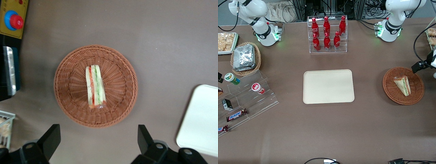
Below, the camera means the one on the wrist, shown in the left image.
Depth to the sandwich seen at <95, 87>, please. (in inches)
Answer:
It's roughly 16.7 inches from the lens.
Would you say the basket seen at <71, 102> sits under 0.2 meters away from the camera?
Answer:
Nope.
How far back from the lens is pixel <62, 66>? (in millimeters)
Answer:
Depth: 452 millimeters.
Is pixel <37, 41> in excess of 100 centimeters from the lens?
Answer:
Nope.
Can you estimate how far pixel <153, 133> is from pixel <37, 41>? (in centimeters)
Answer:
Close to 57.3 centimeters.
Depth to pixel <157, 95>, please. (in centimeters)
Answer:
About 50.1 centimeters from the camera.
